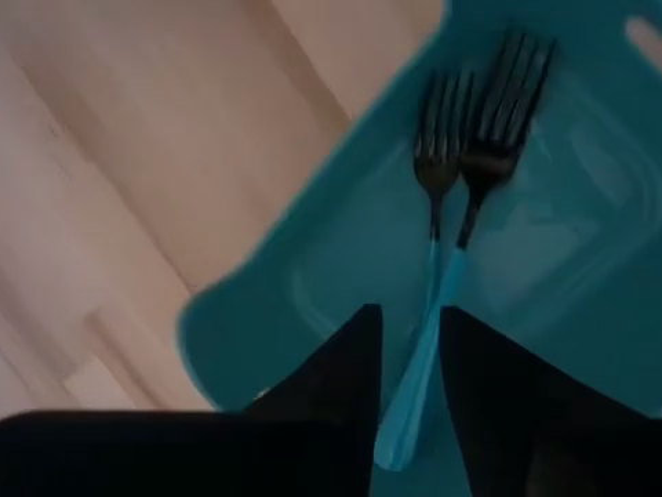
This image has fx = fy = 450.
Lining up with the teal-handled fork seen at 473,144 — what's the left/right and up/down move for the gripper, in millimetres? 33 mm right and 33 mm up
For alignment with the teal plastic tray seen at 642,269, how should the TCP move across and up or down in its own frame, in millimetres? 113 mm right and 23 mm down
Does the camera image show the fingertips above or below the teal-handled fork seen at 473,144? below
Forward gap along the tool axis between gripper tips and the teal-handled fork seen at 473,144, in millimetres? 108 mm
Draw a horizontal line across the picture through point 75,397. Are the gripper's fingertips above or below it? above
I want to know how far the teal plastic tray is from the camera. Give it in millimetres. 207 mm
